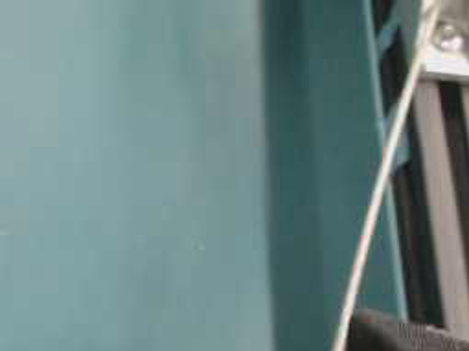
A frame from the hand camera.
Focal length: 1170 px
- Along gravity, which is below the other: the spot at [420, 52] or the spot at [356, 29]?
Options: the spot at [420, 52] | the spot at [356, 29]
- the spot at [356, 29]
